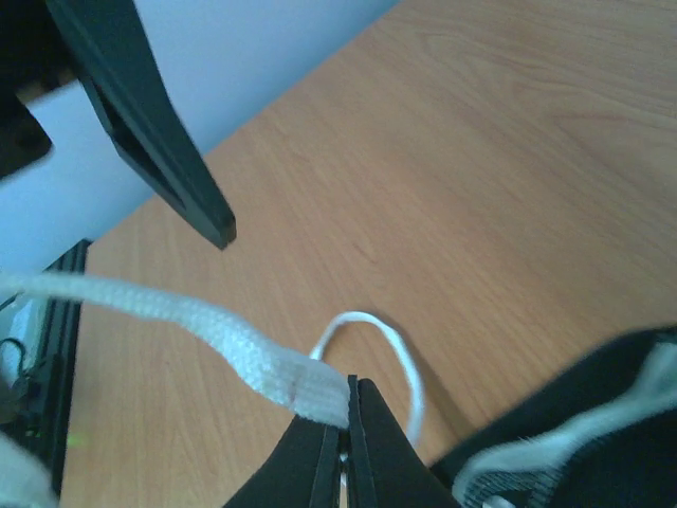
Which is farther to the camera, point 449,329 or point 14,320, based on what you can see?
point 14,320

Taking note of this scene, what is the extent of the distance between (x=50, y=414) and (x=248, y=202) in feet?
0.928

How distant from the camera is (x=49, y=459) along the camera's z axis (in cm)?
36.9

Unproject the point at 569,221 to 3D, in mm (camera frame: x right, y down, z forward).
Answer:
(140, -19, 249)

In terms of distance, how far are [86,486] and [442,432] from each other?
298mm

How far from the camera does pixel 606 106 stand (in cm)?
27.9

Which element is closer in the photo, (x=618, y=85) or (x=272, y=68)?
(x=618, y=85)

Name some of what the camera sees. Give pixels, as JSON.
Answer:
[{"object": "white lace", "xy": [212, 328]}]

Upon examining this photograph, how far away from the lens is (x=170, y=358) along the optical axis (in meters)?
0.364

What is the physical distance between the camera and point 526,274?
0.246 meters

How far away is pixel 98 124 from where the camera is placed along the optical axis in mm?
520

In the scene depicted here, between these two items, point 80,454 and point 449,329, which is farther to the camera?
point 80,454

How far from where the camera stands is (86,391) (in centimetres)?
40.0

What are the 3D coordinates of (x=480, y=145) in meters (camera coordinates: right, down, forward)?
(0.109, -0.083, 0.317)

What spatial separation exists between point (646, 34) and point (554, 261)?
0.195m

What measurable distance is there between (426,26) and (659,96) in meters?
0.258

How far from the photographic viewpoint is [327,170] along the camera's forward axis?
0.397m

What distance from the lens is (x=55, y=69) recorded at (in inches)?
5.20
